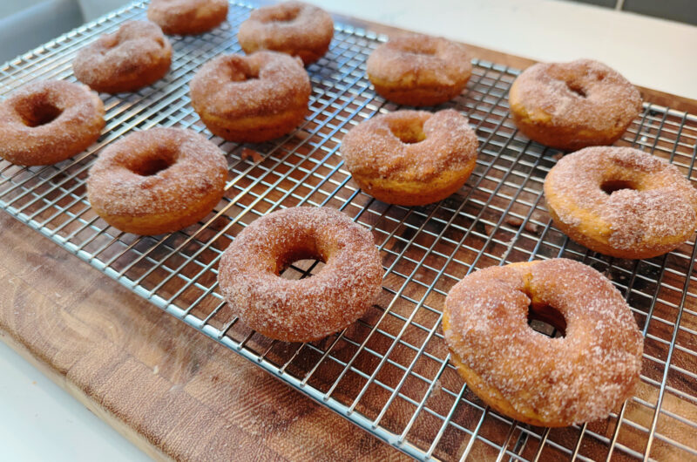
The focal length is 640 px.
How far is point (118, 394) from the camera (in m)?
0.26
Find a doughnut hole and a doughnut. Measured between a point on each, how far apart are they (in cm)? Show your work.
Doughnut hole: at (301, 260), depth: about 29.7 cm
Doughnut: at (537, 356), depth: about 23.4 cm
Offset in the image plane: about 9.7 cm
Depth offset = 29.7 - 23.4 = 6.3 cm
Distance = sqrt(offset in the image plane^2 + depth offset^2) = sqrt(9.7^2 + 6.3^2) = 11.6 cm
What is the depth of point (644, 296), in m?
0.29
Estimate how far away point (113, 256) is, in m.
0.31
